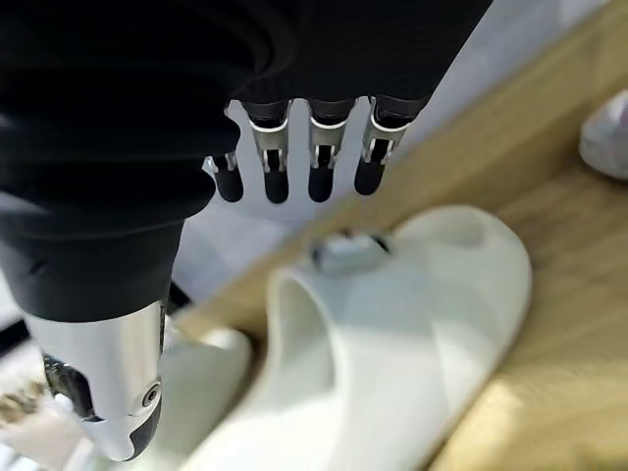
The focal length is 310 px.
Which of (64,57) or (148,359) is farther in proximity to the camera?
(148,359)

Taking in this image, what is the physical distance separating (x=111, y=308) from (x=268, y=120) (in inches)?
3.97

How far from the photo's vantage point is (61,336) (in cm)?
6.8

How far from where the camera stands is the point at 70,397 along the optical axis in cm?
7.7

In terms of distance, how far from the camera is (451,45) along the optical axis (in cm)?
6.8

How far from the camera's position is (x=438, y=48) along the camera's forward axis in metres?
0.068

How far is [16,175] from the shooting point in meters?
0.048

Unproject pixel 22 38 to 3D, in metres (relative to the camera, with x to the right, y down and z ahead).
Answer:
(-0.035, -0.027, 0.039)

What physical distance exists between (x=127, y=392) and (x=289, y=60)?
8.9 centimetres

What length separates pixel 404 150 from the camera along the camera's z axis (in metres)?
0.320

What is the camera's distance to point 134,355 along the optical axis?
3.08 inches

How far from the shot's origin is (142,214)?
0.058 meters

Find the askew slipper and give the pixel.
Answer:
[392, 325]

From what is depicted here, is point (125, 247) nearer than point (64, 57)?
No

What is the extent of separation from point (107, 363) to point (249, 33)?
0.077 meters

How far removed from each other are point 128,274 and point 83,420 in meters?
0.048

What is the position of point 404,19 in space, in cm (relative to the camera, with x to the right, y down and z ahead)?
(2.0, -4.4, 6.0)

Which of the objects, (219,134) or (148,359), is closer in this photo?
(219,134)
